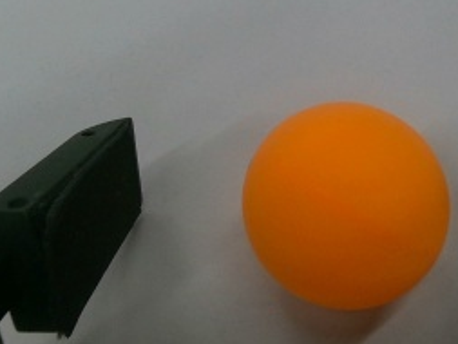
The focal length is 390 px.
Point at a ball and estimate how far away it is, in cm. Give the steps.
Location: (344, 205)
Opposite edges: (271, 131), (420, 280)
Apparent size = sqrt((420 - 271)**2 + (280 - 131)**2) = 211 px
Real size ~ 3.9 cm
Depth = focal length * real size / apparent size = 390 * 3.9 / 211 = 7.2 cm
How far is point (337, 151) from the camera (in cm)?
7.0
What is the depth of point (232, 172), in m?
0.10
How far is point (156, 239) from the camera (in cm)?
9.8
